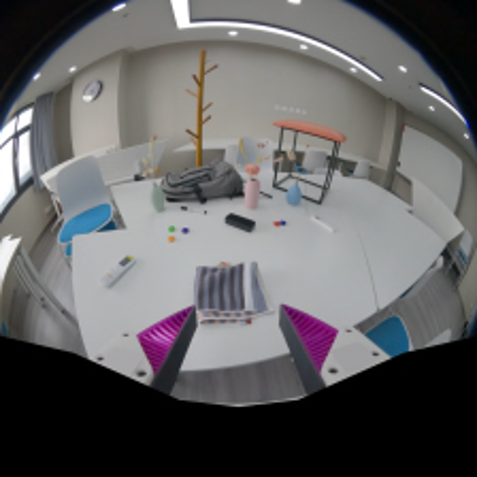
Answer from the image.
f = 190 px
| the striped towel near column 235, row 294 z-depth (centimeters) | 52 |
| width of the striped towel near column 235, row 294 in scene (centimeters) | 20 |
